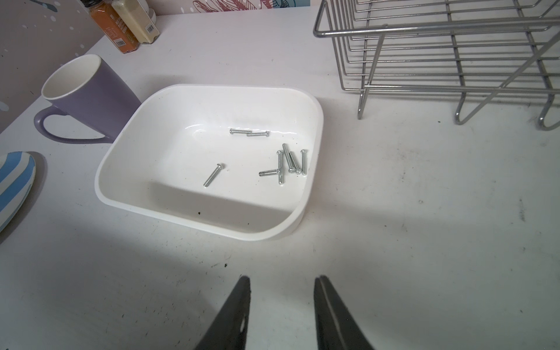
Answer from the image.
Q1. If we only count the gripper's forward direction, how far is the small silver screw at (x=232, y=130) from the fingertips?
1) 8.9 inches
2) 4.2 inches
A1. 1

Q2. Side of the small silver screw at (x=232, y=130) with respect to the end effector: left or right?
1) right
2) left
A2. 2

